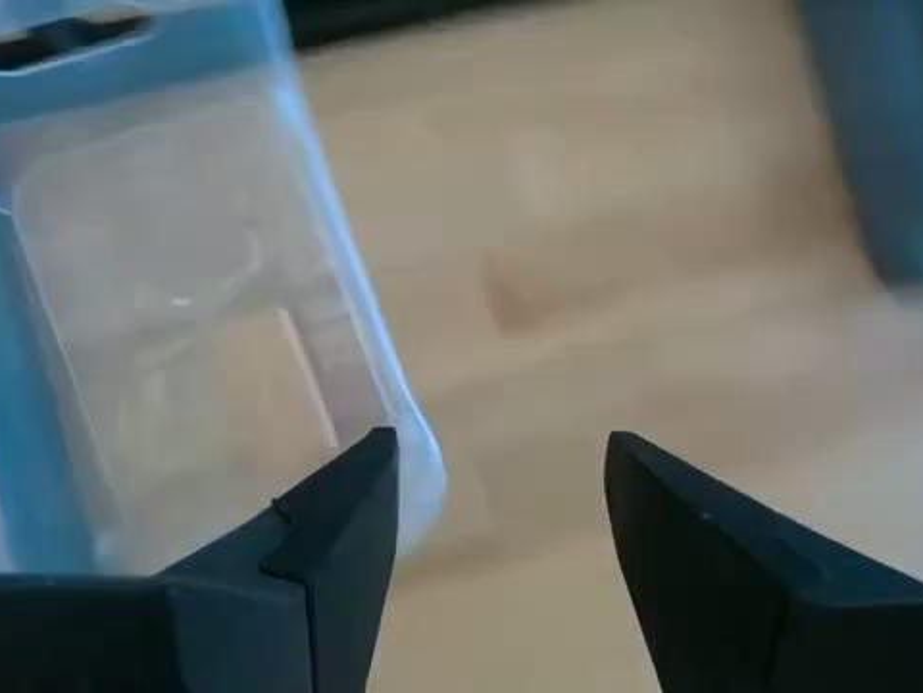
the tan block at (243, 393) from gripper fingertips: 7.4 inches.
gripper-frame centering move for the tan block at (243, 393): 3.9 inches to the left, 2.1 inches down.
